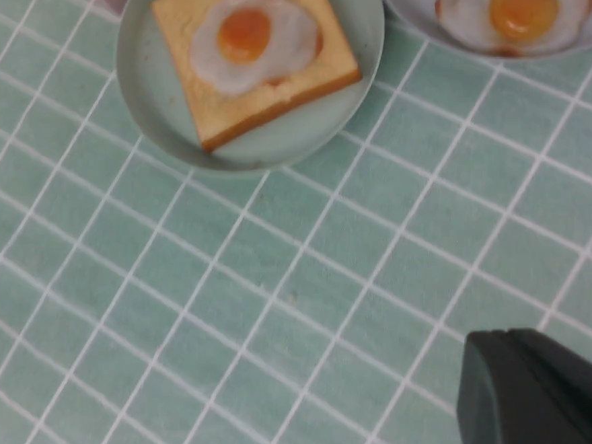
1. What's the distance to the mint plate near (147, 91) from the camera position, in centimeters?
45.2 cm
2. Depth reading at pixel (249, 243), in centimeters?
41.6 cm
3. depth of pixel (61, 379)
Report lengths in centimeters.
42.6 cm
4. Which is the closer of the two, pixel (429, 327) or pixel (118, 210)?
pixel (429, 327)
5. How far into the scene is pixel (162, 340), counting from the camera, in centimeters?
41.6 cm
6. Let me know the depth of pixel (93, 194). Report lengths in centimeters.
45.0 cm
